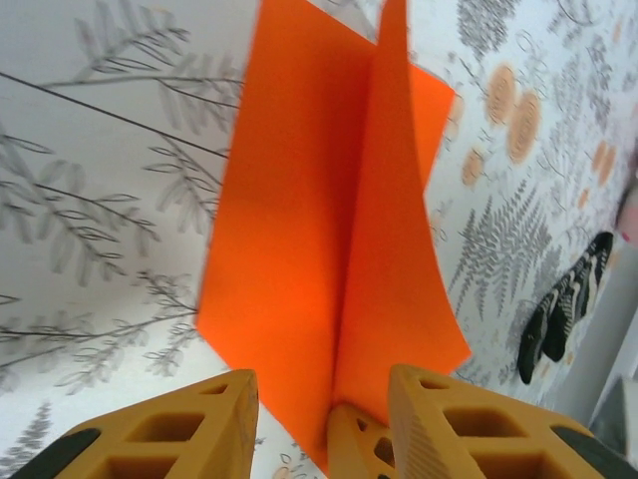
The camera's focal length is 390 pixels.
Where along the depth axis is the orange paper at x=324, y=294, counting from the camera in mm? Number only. 149
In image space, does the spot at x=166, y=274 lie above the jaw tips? yes
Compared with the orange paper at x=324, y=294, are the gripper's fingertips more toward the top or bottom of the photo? bottom
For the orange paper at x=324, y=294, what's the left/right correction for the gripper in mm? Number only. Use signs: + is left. -1
